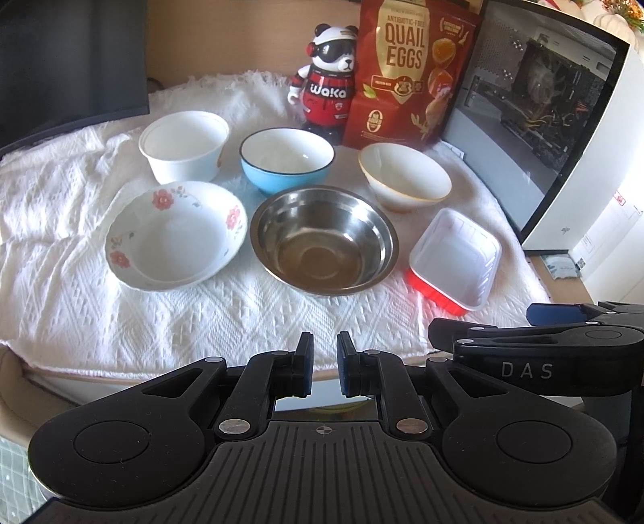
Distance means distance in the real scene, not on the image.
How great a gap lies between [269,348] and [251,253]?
12.3cm

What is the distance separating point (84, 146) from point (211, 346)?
17.76 inches

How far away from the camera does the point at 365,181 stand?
0.51 m

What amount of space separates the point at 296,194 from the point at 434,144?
427mm

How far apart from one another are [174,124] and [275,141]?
0.18 m

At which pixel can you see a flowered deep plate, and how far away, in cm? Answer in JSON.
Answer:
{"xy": [177, 233], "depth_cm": 36.8}

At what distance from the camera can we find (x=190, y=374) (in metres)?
0.08

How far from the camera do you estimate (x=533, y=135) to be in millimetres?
389

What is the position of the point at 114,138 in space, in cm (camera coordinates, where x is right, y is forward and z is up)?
(-37.7, 40.9, 23.0)

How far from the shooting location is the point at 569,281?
459 mm

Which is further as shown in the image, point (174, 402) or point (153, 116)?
point (153, 116)

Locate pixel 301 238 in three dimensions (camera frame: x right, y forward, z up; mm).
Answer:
(-31, 395, 38)

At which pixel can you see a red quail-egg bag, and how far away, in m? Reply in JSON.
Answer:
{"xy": [411, 72], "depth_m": 0.442}

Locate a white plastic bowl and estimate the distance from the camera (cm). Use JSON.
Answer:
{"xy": [185, 146], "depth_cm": 45.2}

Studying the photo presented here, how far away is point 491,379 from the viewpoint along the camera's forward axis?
77mm

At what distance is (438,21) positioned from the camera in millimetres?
388

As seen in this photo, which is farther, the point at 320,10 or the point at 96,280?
the point at 320,10

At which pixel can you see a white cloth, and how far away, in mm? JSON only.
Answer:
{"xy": [81, 281], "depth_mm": 300}

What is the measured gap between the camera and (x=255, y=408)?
67mm

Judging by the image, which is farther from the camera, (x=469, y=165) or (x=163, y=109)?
(x=469, y=165)

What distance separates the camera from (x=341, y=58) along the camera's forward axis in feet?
1.39

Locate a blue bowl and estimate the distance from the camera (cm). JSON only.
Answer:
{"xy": [288, 159], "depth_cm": 46.6}

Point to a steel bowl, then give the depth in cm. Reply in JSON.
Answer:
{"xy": [324, 237], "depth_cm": 40.2}
